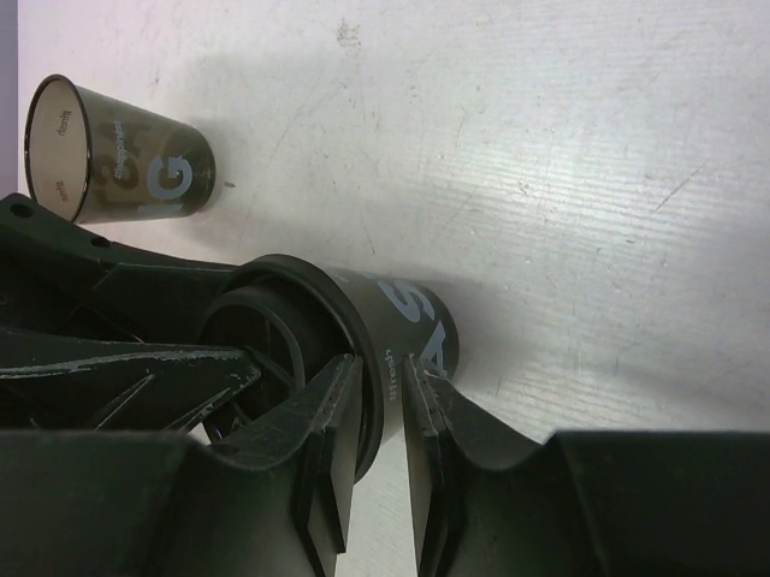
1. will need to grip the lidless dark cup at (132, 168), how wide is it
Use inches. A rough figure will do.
about 3 in
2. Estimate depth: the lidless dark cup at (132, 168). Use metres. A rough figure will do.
about 0.27 m
